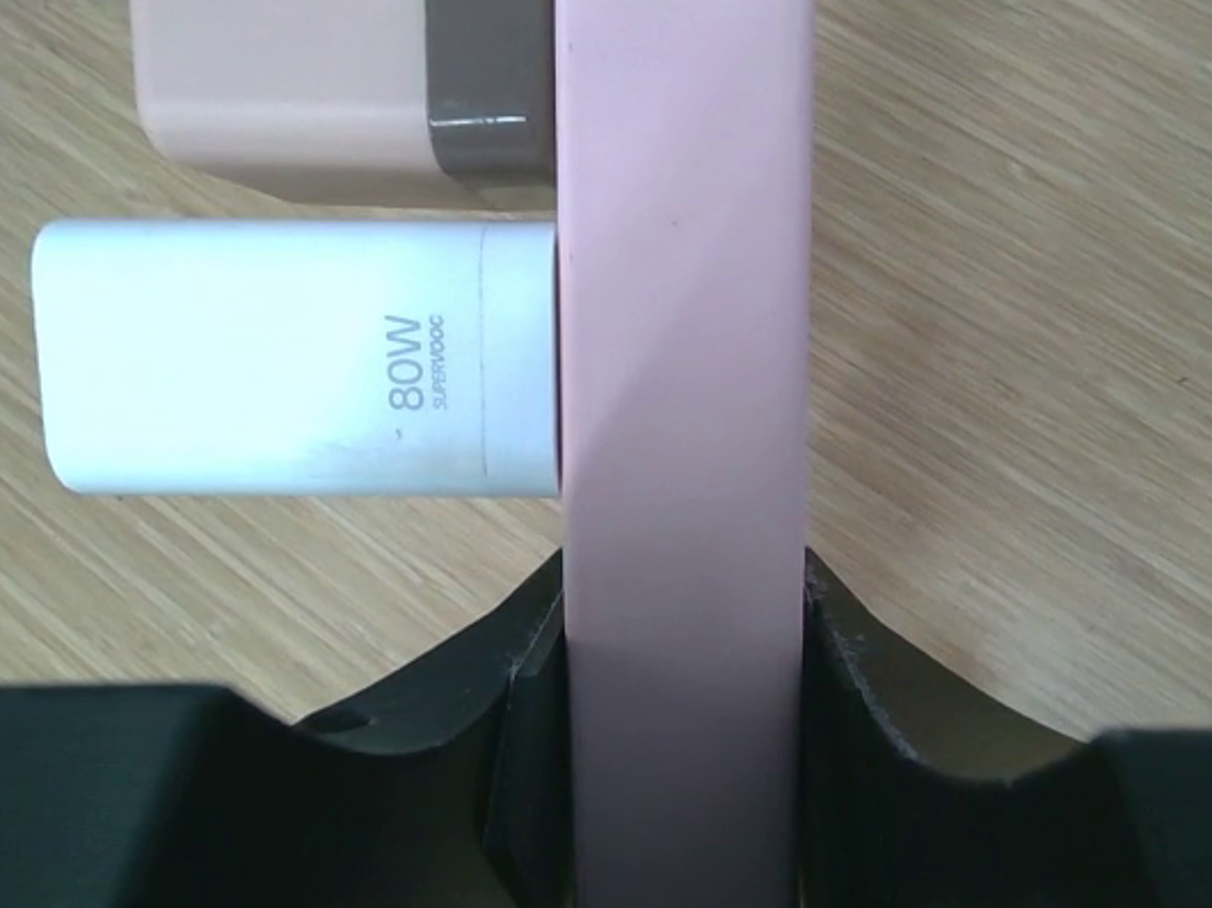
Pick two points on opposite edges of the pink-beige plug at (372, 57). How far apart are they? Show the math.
Physical size: about 4.3 cm
Edge pixels: (136, 57), (552, 57)
Apparent size = 552 - 136 = 416 px
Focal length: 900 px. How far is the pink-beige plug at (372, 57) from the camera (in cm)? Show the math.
Depth = focal length * physical size / apparent size = 900 * 4.3 / 416 = 9.3 cm
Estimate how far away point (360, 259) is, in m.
0.092
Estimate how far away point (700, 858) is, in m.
0.101
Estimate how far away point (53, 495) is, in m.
0.319
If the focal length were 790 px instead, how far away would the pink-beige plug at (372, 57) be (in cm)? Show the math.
Depth = focal length * physical size / apparent size = 790 * 4.3 / 416 = 8.2 cm
